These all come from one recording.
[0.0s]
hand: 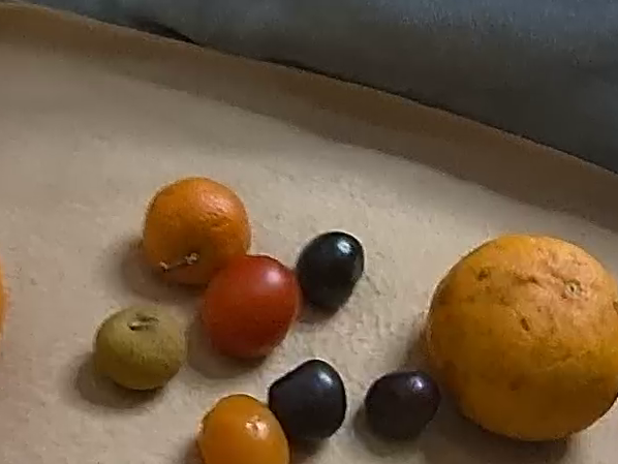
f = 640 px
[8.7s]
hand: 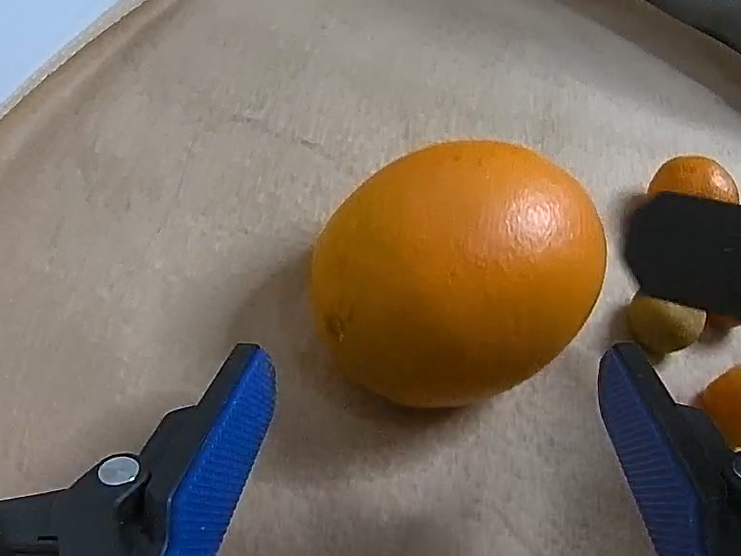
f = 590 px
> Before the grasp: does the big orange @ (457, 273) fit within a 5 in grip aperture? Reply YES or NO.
YES
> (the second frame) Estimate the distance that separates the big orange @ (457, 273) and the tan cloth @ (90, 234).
4.1 in
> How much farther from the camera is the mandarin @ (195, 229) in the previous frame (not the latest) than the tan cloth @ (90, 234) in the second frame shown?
2.4 in
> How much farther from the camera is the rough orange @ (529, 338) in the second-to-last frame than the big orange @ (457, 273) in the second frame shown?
2.5 in
